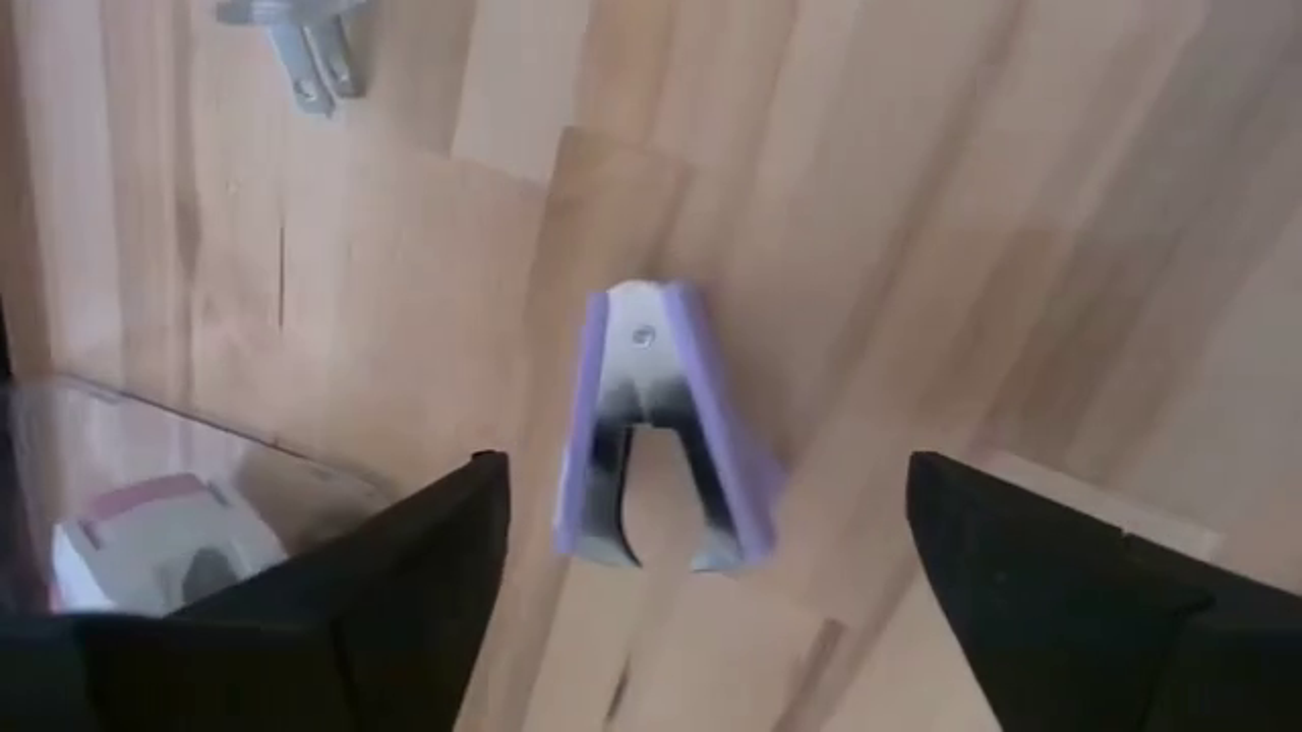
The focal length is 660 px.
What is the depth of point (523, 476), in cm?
15.5
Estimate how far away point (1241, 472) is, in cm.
11.1
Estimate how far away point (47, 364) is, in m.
0.190
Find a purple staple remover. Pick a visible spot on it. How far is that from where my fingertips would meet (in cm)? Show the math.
Where the fingertips would meet: at (717, 487), depth ≈ 11.0 cm
Purple staple remover: at (647, 385), depth ≈ 12.3 cm
Forward = object depth - fingertip depth = 12.3 - 11.0 = 1.3 cm
Right of the fingertips ≈ -1.2 cm
Down from the fingertips ≈ -1.7 cm
Distance = √(forward² + right² + down²) = √(1.3² + (-1.2)² + (-1.7)²) = 2.5 cm
